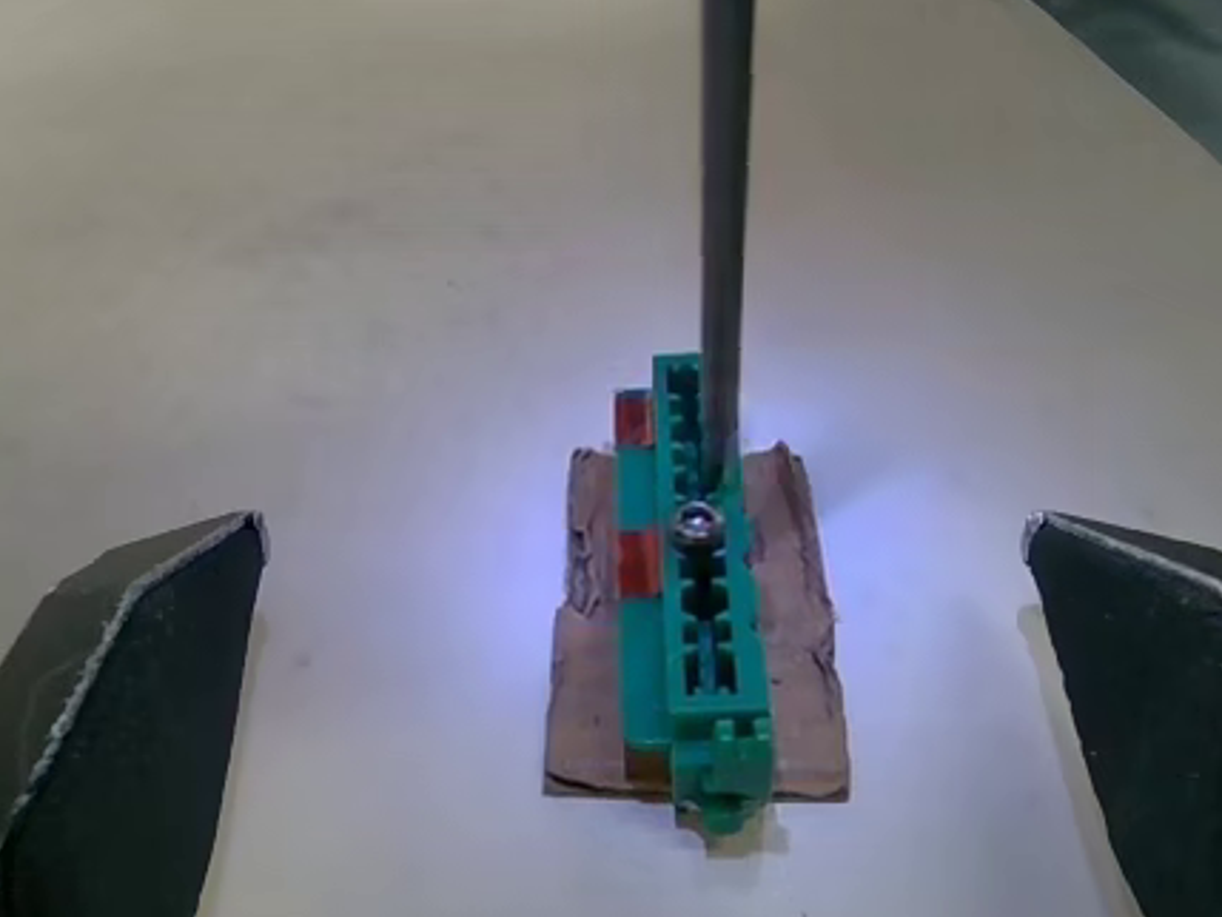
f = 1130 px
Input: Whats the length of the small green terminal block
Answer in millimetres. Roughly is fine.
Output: Roughly 47 millimeters.
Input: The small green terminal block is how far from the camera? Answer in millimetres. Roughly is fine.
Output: Roughly 97 millimeters.
